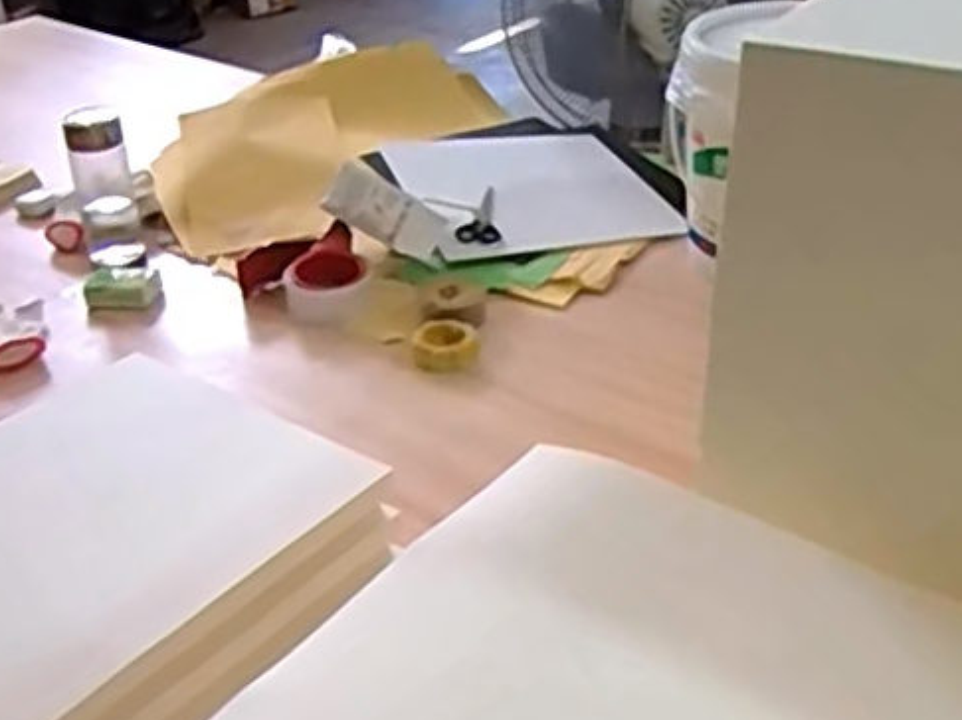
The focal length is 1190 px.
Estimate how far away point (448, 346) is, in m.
1.207
